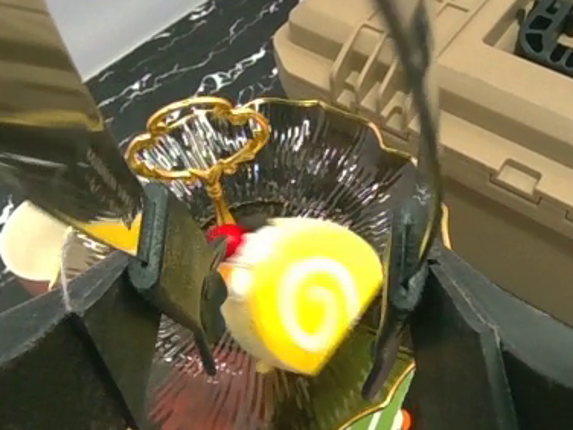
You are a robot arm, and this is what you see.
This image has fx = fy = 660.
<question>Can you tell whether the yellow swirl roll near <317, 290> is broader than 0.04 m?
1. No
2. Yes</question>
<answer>2</answer>
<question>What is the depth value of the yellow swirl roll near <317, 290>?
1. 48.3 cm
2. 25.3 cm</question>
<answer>2</answer>
